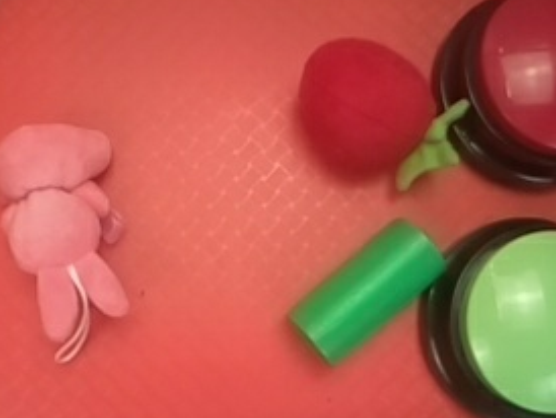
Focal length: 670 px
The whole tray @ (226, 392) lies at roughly 27.2 cm from the camera.
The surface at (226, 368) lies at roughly 27.4 cm from the camera.
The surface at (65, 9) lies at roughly 29.8 cm from the camera.
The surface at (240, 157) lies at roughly 29.1 cm from the camera.
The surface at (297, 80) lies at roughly 30.0 cm from the camera.
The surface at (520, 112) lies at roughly 27.2 cm from the camera.
